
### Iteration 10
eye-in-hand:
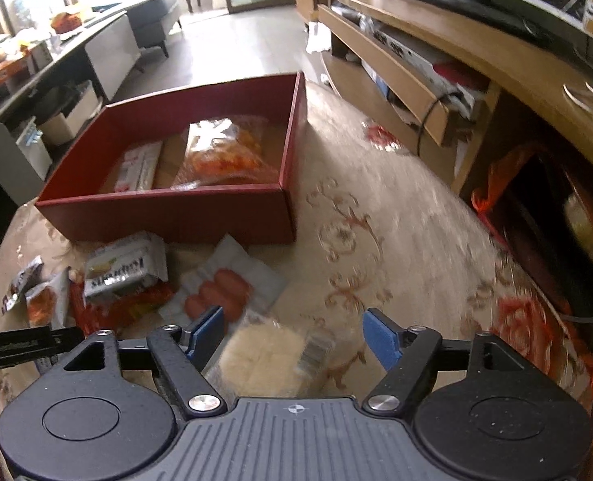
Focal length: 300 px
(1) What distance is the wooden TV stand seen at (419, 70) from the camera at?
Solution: 380 mm
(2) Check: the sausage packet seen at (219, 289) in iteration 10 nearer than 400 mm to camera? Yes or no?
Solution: Yes

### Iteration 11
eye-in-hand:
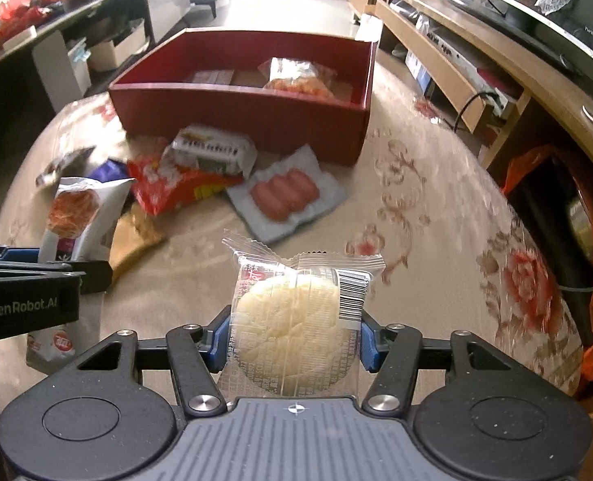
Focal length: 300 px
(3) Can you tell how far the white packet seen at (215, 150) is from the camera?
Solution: 241 mm
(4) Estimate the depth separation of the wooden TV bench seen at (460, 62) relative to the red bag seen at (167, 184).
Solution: 169 mm
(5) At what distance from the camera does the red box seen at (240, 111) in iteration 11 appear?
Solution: 253 mm

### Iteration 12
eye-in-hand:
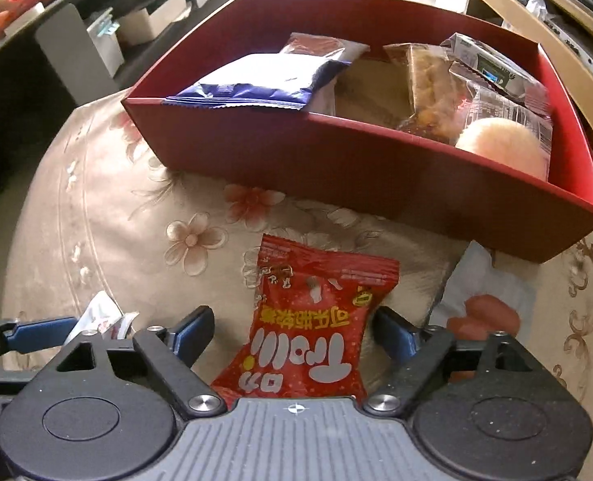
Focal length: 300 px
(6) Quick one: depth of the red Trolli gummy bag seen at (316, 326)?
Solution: 124 mm

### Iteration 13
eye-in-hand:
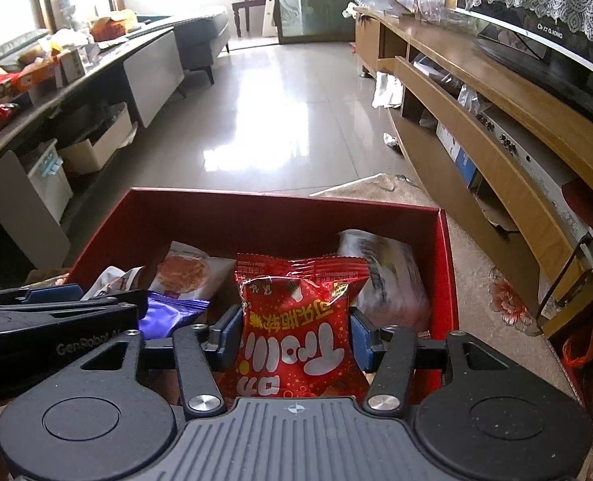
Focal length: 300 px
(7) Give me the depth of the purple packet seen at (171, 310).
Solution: 187 mm
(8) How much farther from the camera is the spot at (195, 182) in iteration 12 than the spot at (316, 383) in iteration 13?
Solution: 87 mm
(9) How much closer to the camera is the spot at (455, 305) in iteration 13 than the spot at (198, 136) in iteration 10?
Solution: 126 mm
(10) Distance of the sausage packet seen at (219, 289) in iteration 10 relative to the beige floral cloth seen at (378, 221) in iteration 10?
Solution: 143 mm
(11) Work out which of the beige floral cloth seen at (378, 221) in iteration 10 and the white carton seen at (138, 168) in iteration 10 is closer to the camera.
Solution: The beige floral cloth
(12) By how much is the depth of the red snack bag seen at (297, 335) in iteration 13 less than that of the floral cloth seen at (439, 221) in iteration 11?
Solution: 136 mm
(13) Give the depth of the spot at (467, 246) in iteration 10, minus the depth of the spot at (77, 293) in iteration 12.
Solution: 64 mm
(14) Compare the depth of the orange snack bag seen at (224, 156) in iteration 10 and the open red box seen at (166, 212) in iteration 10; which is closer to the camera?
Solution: The open red box
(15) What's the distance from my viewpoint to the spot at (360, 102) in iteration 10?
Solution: 646 mm
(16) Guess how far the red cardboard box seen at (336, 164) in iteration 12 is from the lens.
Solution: 144 mm
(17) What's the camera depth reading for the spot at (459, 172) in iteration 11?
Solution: 289 mm
